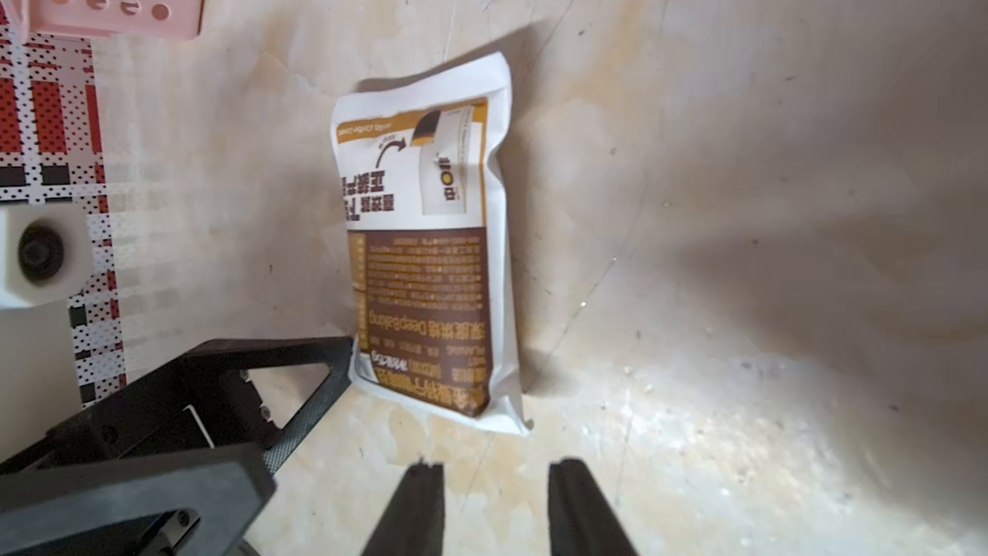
Should you shift left or right to be lined up with the bag at (419, 136)? left
How far must the jaws travel forward to reach the level of the bag at (419, 136)? [inches] Just the number. 3.6
in gripper-cam coordinates, is the bag at (419, 136) an up move or a down move? up
